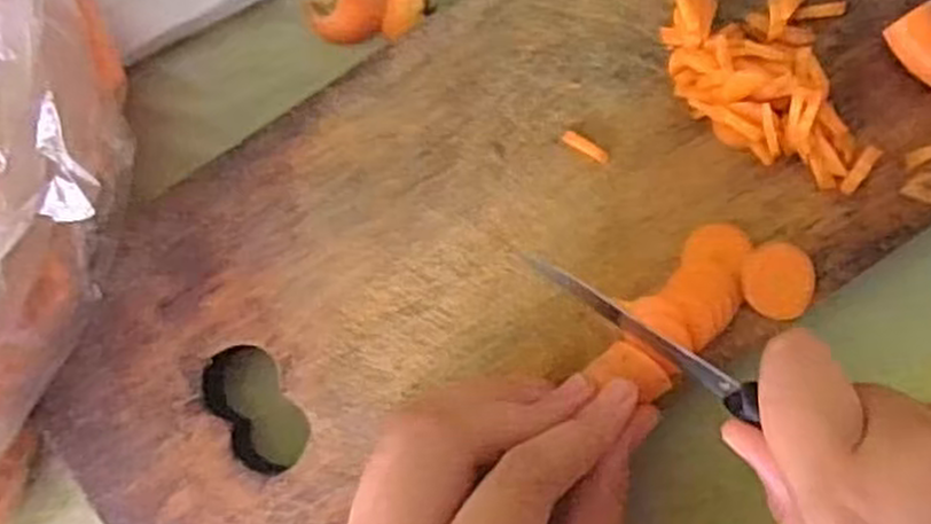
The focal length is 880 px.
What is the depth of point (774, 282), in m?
0.25
